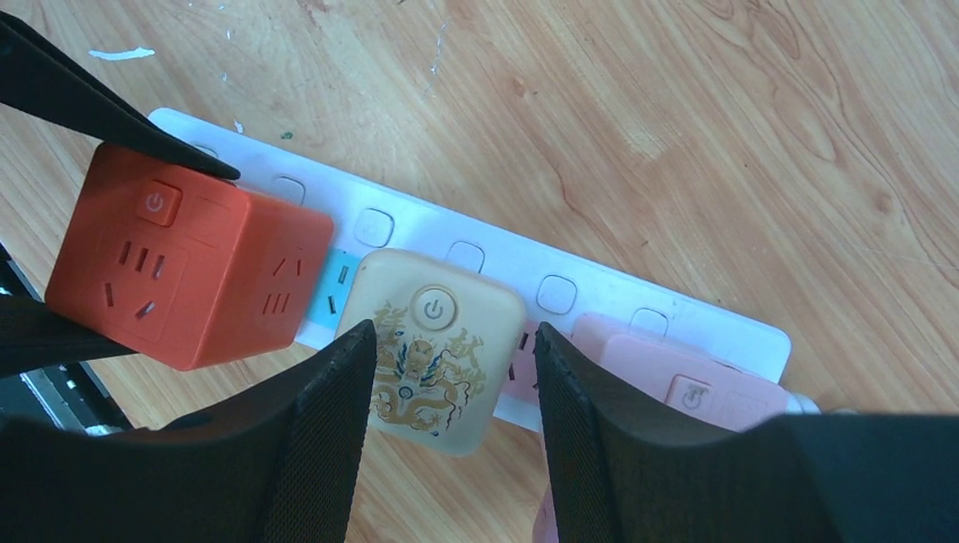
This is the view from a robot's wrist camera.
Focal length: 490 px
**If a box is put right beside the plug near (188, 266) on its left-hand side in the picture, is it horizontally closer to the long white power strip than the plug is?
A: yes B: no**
B: no

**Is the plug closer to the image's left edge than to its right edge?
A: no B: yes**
B: yes

